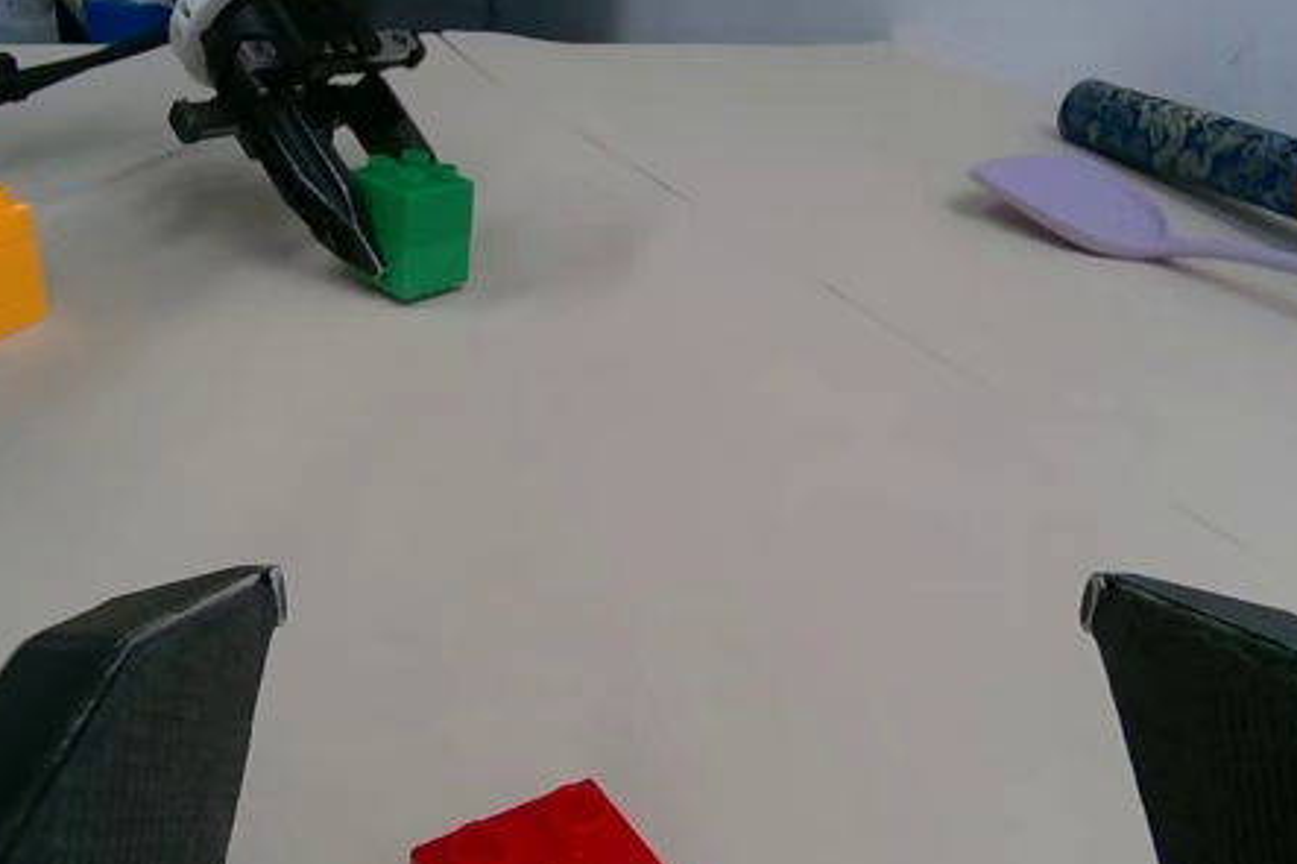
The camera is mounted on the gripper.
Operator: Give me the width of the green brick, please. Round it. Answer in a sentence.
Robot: The green brick is roughly 3 cm across.
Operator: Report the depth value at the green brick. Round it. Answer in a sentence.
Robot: From the viewpoint of this photo, the green brick is 37 cm away.
